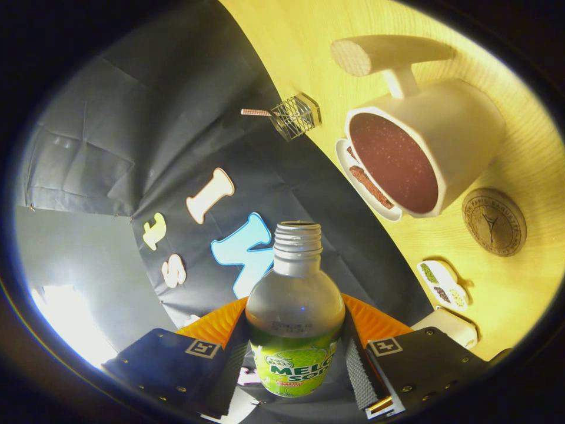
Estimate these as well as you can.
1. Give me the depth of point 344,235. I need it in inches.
I'd estimate 23.0 inches.
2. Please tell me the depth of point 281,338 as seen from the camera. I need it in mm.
About 84 millimetres from the camera.
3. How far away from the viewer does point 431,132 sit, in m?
Point 431,132 sits about 0.053 metres away.
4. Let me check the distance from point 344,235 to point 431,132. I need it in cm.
Straight line: 56.2 centimetres.
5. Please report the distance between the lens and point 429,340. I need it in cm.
Around 4.7 centimetres.
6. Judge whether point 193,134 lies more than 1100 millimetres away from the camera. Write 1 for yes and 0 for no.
0
